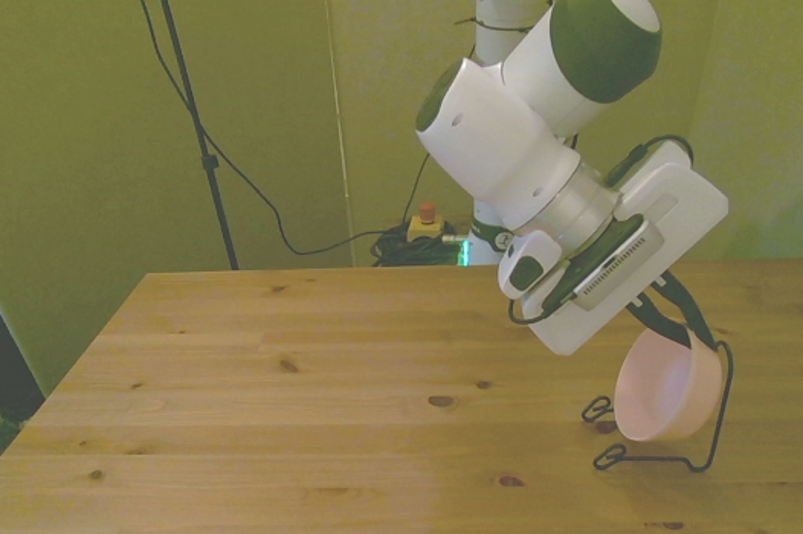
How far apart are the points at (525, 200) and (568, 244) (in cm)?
5.2
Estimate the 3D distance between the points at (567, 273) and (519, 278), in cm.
4.2
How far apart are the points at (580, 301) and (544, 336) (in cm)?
4.6
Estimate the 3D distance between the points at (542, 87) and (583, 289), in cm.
17.7
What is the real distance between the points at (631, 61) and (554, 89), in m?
0.062
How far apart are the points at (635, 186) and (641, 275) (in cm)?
7.8
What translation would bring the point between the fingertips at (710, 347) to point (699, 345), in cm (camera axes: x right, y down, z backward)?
-1.5, -0.2, 1.1
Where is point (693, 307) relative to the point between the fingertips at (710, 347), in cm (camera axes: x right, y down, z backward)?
-2.7, -3.7, 2.4
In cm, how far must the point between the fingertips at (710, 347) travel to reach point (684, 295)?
6.6
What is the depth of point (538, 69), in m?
0.502
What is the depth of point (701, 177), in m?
0.496
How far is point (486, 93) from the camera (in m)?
0.479
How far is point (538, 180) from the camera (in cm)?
48.9
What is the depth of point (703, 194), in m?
0.500
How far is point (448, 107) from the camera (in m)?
0.478
